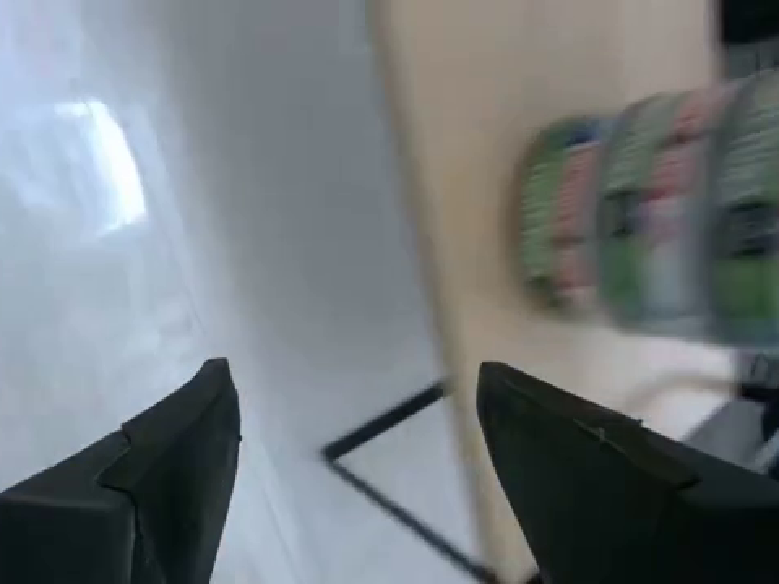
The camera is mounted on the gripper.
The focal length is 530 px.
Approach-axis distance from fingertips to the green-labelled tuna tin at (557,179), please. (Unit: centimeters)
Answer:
around 8.3 centimeters
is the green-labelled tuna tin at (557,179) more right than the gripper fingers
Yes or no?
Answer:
yes
